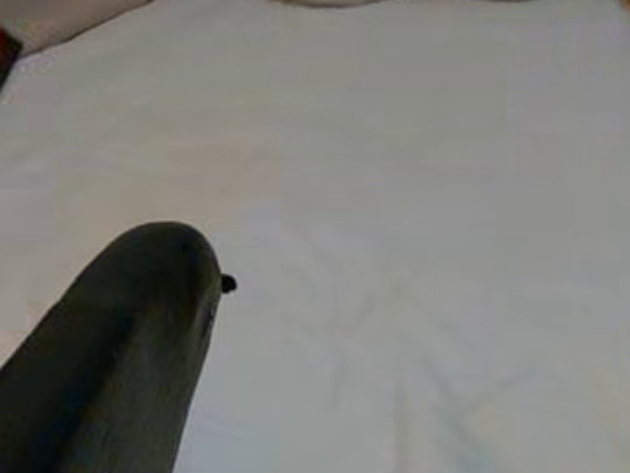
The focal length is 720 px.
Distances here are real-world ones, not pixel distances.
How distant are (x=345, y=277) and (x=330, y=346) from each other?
0.219 ft

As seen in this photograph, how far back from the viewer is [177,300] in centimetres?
8.9

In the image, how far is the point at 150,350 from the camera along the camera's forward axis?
0.08 m

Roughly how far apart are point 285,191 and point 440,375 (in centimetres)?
24.4

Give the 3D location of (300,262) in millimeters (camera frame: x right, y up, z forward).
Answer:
(-8, -17, 476)

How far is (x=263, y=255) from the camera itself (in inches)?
19.26

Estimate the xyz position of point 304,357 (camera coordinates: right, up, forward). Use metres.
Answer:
(-0.005, -0.065, 0.392)

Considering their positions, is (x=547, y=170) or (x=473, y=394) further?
(x=547, y=170)

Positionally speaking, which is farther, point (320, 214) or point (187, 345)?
point (320, 214)

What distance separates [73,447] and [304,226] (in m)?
0.46

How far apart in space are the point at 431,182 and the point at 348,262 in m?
0.13

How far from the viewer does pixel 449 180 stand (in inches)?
22.14

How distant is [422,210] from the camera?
523 millimetres

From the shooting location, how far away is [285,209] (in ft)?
1.78

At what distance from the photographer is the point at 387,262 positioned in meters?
0.47

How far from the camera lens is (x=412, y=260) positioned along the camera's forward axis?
1.530 ft

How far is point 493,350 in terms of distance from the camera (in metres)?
0.38

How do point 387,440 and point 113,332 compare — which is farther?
point 387,440

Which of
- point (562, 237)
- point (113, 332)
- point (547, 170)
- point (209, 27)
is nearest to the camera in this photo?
point (113, 332)

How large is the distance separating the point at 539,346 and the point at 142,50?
72.4cm

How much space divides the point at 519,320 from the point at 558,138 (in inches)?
10.63

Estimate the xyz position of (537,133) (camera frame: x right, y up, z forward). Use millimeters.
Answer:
(200, 93, 629)

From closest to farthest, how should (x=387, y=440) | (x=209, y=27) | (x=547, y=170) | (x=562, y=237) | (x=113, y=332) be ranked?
(x=113, y=332)
(x=387, y=440)
(x=562, y=237)
(x=547, y=170)
(x=209, y=27)
